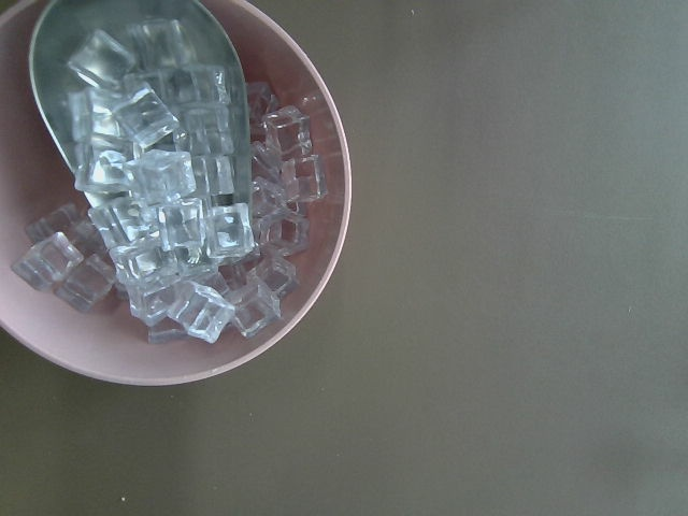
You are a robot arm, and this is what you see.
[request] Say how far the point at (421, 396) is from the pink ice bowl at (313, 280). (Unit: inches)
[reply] Roughly 6.0 in
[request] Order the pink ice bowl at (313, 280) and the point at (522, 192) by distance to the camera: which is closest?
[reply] The pink ice bowl at (313, 280)
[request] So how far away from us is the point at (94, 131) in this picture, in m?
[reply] Roughly 0.239 m
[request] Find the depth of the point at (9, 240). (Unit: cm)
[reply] Roughly 27.1 cm
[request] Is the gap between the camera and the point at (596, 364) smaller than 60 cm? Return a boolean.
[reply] True
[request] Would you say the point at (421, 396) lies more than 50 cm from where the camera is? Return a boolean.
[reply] False
